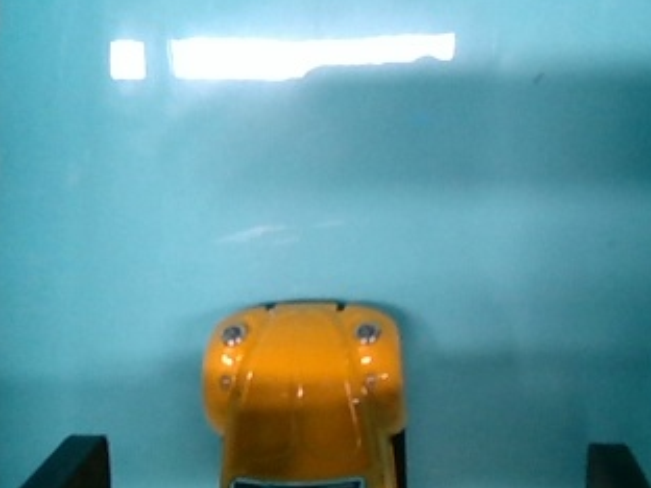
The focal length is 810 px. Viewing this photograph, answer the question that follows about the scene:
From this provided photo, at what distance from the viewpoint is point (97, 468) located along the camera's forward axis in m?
0.154

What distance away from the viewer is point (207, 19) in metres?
0.203

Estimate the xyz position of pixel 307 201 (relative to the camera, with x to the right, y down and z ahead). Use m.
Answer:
(-0.004, -0.011, 0.209)

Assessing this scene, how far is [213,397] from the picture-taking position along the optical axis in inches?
7.75

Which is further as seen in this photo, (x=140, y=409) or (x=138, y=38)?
(x=140, y=409)

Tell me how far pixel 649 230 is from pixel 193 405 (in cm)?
12.8

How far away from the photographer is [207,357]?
199 mm

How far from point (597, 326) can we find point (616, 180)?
0.038m

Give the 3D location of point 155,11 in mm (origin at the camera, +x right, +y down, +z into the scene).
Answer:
(-42, -59, 204)

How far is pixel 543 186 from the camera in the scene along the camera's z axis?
199 mm

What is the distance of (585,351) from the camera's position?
20.5 cm

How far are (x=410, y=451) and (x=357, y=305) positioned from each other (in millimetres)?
43

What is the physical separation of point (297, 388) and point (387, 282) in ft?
0.128

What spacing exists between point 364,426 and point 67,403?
0.287 feet

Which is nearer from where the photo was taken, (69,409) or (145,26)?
(145,26)

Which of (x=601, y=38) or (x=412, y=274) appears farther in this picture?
(x=412, y=274)

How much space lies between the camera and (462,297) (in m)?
0.209

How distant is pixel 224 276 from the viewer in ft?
0.709

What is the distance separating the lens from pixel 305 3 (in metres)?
0.199

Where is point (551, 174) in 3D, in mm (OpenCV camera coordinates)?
(57, -18, 198)

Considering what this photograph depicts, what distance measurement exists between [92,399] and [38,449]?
0.068ft
